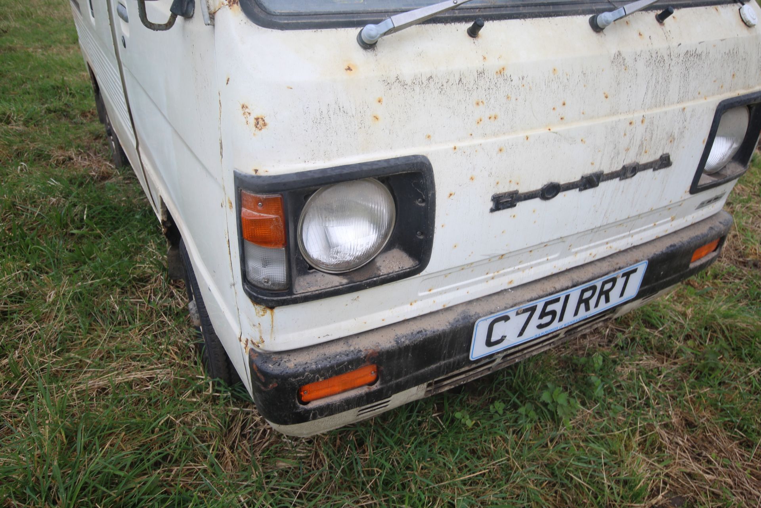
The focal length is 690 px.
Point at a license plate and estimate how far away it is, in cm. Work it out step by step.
Pixel: (554, 311)
Endpoints: (470, 345), (644, 275)
Apparent size = √((644 - 470)² + (345 - 275)²) = 188 px
Actual size ≈ 40.3 cm
Distance = focal length · actual size / apparent size = 690 · 40.3 / 188 = 147.9 cm
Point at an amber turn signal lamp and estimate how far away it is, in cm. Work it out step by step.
Pixel: (339, 384)
Endpoints: (298, 396), (377, 372)
Apparent size = √((377 - 298)² + (396 - 372)²) = 83 px
Actual size ≈ 15.3 cm
Distance = focal length · actual size / apparent size = 690 · 15.3 / 83 = 127.2 cm
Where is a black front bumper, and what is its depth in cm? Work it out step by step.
Pixel: (450, 333)
Endpoints: (257, 401), (728, 230)
Apparent size = √((728 - 257)² + (401 - 230)²) = 501 px
Actual size ≈ 96.3 cm
Distance = focal length · actual size / apparent size = 690 · 96.3 / 501 = 132.6 cm
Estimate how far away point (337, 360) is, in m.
1.242
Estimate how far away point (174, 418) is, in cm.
166.8
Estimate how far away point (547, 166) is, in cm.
132.2
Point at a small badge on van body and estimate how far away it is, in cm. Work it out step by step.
Pixel: (578, 183)
Endpoints: (492, 205), (670, 160)
Apparent size = √((670 - 492)² + (205 - 160)²) = 184 px
Actual size ≈ 36.7 cm
Distance = focal length · actual size / apparent size = 690 · 36.7 / 184 = 137.6 cm
